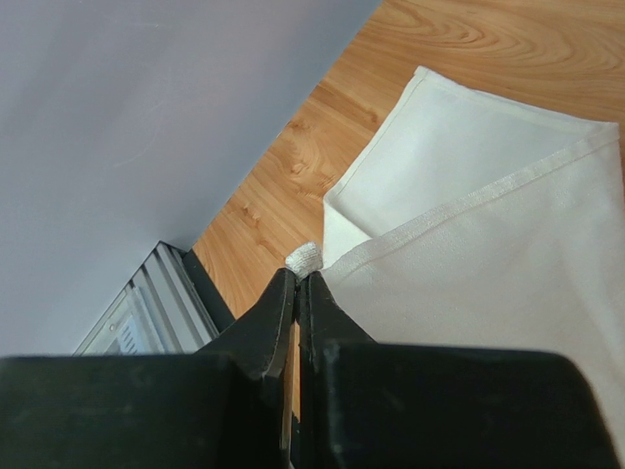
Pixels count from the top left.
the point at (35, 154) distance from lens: 17.4 inches
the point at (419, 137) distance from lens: 15.5 inches
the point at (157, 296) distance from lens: 21.4 inches
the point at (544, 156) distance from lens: 12.7 inches
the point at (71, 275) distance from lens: 21.5 inches
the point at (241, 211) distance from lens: 20.1 inches
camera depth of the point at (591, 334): 9.7 inches
